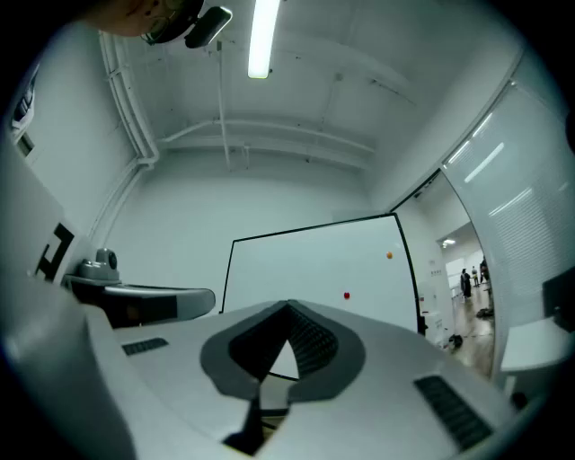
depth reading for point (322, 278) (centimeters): 69.2
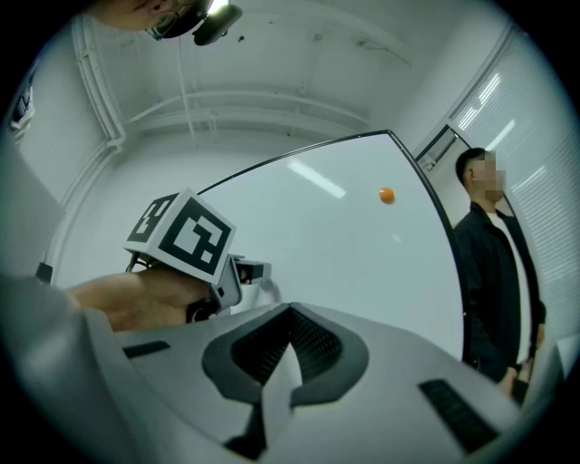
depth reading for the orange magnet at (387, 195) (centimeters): 23.4
